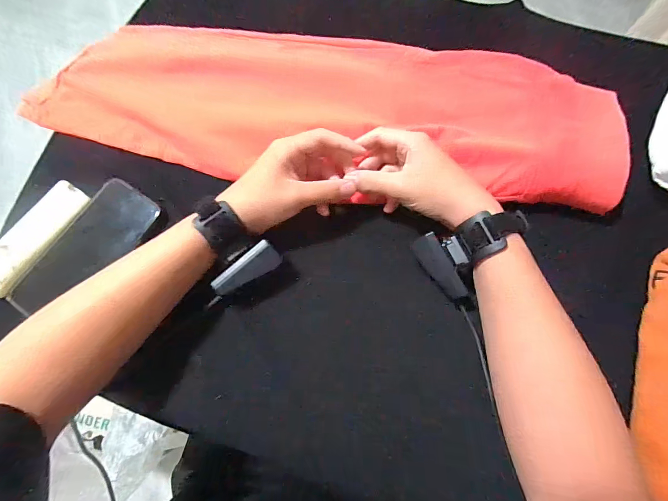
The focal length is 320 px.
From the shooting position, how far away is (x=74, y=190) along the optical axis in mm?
365

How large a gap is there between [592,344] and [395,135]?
0.294 meters

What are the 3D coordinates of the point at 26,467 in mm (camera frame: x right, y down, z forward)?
(-213, 150, 222)

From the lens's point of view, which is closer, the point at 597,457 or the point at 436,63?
the point at 597,457

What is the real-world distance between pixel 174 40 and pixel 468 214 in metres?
0.424

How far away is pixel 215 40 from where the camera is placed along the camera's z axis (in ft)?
1.382

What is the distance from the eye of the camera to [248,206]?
30.0cm

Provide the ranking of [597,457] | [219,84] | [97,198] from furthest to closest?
1. [219,84]
2. [97,198]
3. [597,457]

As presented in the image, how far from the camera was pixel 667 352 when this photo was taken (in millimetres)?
278

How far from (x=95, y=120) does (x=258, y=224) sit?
0.861 ft

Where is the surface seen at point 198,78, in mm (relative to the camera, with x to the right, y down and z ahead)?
(-174, -220, 414)

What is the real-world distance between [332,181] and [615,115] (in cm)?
30.2

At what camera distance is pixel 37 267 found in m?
0.342

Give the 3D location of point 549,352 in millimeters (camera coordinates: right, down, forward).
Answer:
(171, 81, 259)

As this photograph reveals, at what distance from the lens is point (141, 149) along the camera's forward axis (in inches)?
14.92

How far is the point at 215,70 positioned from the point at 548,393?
1.630 ft

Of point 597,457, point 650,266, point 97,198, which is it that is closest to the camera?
point 597,457

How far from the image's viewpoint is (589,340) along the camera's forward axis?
1.118ft

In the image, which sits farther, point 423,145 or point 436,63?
point 436,63

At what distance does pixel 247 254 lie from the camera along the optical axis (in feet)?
1.038

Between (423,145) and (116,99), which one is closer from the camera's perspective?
(423,145)

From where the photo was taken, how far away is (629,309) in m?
0.318

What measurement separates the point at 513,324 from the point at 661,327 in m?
0.142
